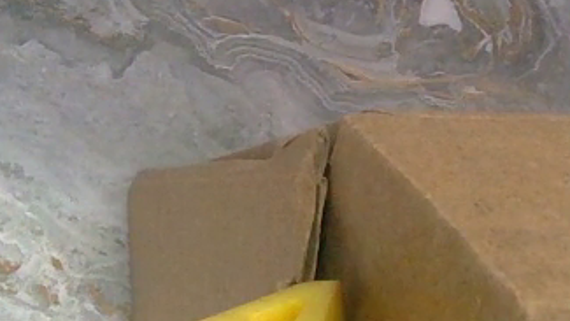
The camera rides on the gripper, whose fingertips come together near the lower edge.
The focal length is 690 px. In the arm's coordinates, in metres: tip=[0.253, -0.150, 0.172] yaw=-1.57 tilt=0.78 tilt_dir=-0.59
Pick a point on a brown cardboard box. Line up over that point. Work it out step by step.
Brown cardboard box: pixel (491, 241)
Where the gripper would land: (386, 317)
Error right in the picture ≈ 0.000 m
Error up in the picture ≈ 0.012 m
Picture right, in the arm's axes = (cos(yaw), sin(yaw)) = (cos(-1.57), sin(-1.57)) = (0.001, -1.000)
Picture up, in the arm's axes = (-sin(yaw), cos(yaw)) = (1.000, 0.001)
Move = error right · picture right + error up · picture up = 0.000 · (0.001, -1.000) + 0.012 · (1.000, 0.001) = (0.012, 0.000) m
Target = tip + move = (0.253, -0.150) + (0.012, 0.000) = (0.265, -0.150) m
Length of the move = √(0.012² + 0.000²) = 0.012 m
Lined up already (within 0.02 m)? 0.012 < 0.02, so yes
